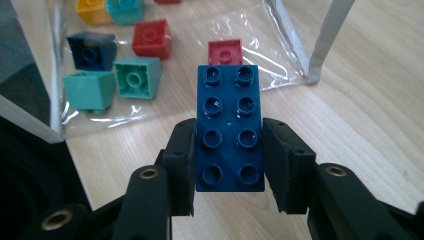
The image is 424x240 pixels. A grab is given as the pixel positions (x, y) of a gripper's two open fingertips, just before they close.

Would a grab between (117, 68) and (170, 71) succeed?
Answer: Yes

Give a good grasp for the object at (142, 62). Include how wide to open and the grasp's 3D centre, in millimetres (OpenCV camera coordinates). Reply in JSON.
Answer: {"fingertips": [[124, 56], [177, 63]], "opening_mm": 55, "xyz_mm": [-60, -59, 212]}

